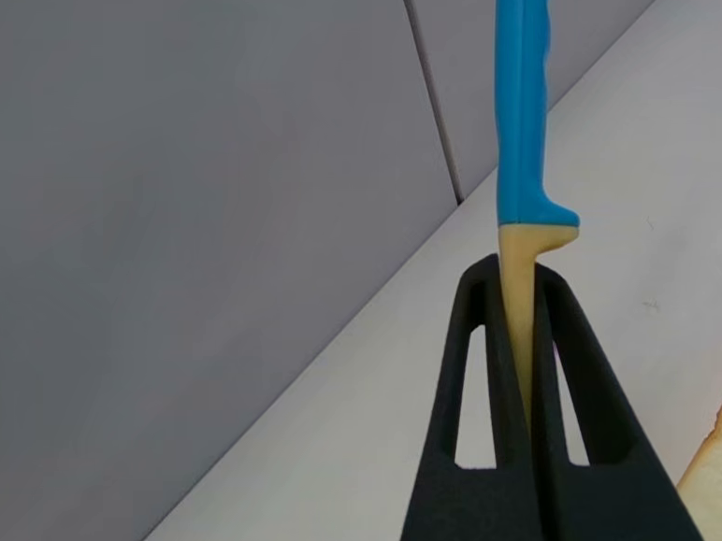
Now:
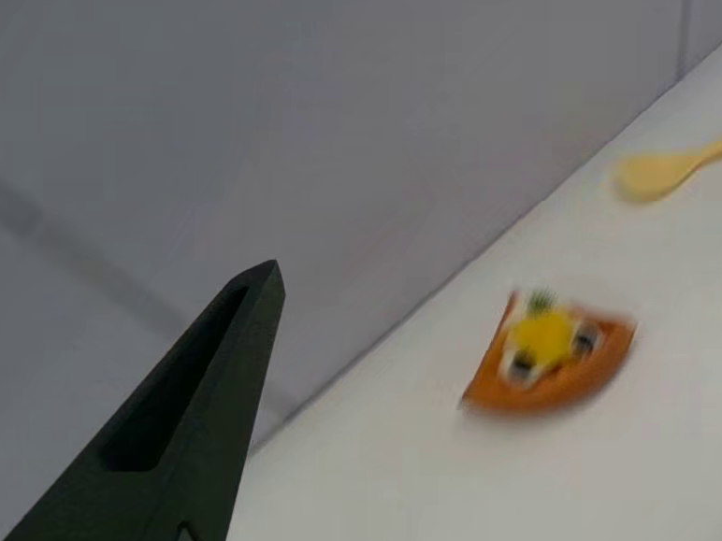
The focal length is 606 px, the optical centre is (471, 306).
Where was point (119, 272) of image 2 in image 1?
out of view
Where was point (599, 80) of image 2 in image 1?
[279, 229]
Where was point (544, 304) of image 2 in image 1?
out of view
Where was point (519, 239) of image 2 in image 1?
out of view
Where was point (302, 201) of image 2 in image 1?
out of view
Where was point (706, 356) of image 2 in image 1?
out of view
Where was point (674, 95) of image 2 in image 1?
[457, 229]
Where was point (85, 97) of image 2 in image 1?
out of view
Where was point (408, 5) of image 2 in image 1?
out of view
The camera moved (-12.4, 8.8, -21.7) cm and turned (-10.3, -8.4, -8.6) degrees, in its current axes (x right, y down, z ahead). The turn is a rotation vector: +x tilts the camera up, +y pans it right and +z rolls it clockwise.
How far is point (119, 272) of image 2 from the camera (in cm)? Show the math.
Match in image 1: out of view, so can't triangulate
Depth by eye ~ 29.2 cm
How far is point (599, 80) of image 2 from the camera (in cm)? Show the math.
Match in image 1: (279, 229)
Lens distortion: small
Without the rotation = (279, 229) rotated by (10.3, 8.4, 8.6) degrees = (389, 97)
Disparity in x = 389 - 599 = -210 px
Pixels from centre = 389 - 471 = -82 px
Depth = (focal length * move right - pixels from centre * move ahead) / disparity = (606 * (-12.4) - (-82) * (-21.7)) / (-210) = (-7514.4 - 1779.4) / (-210) = -9293.8 / (-210) = 44.3 cm
